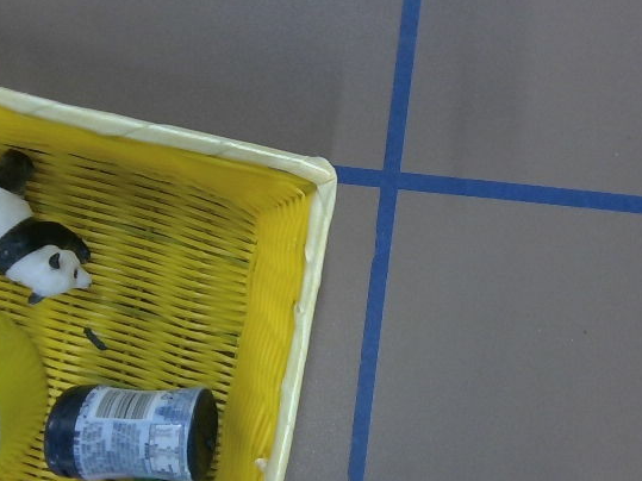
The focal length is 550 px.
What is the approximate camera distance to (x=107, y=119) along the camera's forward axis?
24.4 cm

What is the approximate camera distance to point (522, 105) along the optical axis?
0.315 m

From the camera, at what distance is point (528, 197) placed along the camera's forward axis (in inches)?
12.58

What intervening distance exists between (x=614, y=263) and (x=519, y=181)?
7.5 centimetres

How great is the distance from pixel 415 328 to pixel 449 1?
7.42 inches

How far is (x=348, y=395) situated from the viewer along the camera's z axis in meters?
0.329

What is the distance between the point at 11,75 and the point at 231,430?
0.237 metres

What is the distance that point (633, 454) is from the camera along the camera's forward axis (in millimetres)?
333

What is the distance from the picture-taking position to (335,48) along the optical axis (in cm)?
31.3

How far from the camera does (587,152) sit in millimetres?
317

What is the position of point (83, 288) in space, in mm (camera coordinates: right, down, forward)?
(-137, 28, 318)

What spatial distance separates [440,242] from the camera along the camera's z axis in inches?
12.64

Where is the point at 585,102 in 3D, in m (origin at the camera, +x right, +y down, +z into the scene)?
(0.152, -0.079, 0.315)

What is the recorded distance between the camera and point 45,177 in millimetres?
313

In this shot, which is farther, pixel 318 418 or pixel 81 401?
pixel 318 418

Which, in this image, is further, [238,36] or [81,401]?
[238,36]

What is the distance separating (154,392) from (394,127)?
198 millimetres

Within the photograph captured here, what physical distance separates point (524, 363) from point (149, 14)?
0.978 ft

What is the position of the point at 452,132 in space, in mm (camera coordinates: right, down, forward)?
(75, -62, 316)

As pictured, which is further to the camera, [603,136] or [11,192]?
[603,136]

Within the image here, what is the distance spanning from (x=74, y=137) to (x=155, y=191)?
0.181ft
